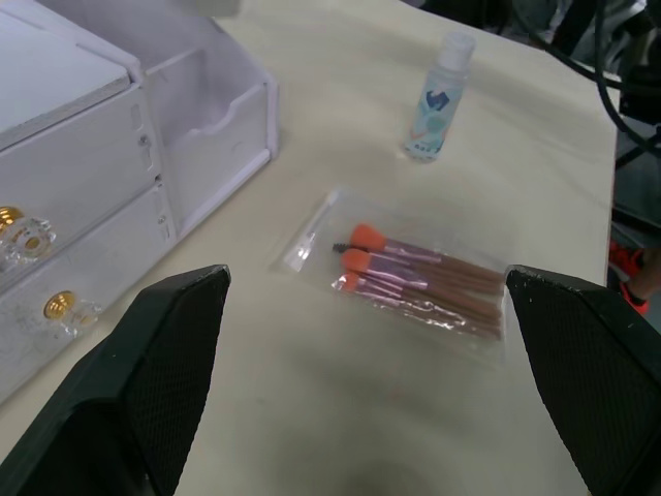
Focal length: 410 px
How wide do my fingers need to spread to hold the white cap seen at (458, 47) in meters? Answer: roughly 0.024 metres
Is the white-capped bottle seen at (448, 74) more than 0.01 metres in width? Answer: yep
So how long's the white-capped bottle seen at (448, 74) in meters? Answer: roughly 0.102 metres
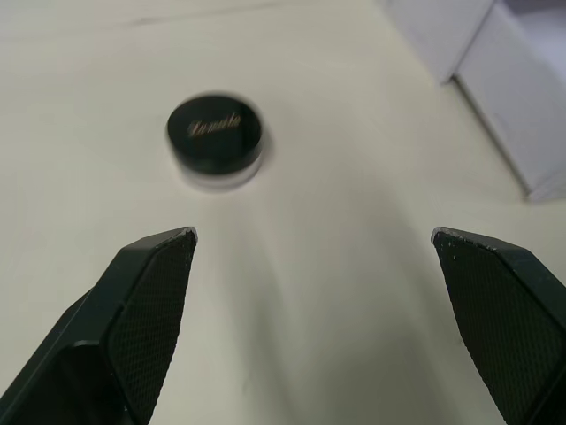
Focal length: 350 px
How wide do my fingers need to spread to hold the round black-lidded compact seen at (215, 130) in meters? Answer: roughly 0.049 metres
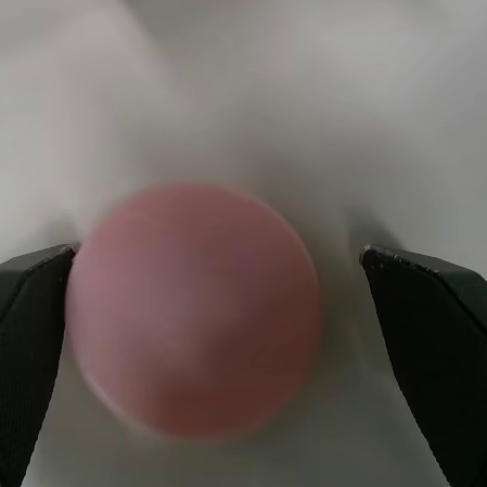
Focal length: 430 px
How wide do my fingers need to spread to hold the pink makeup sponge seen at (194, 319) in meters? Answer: roughly 0.050 metres
